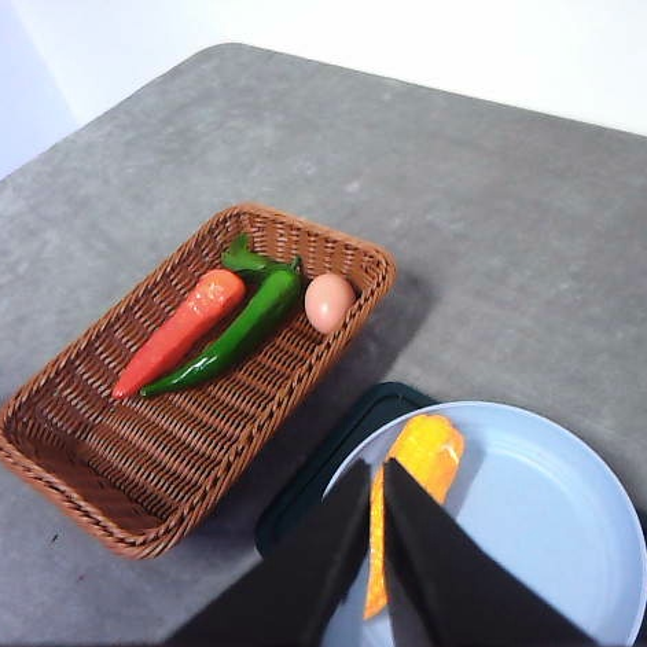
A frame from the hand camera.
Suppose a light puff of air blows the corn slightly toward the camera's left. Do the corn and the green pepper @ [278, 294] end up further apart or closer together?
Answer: Closer together.
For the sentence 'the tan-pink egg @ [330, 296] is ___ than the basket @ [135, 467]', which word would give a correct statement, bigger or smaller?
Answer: Smaller.
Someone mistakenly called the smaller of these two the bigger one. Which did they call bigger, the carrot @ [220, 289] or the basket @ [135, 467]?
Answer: The carrot.
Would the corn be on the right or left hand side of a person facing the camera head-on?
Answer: Left.
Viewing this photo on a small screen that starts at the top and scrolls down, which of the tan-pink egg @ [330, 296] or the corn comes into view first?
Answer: The tan-pink egg.
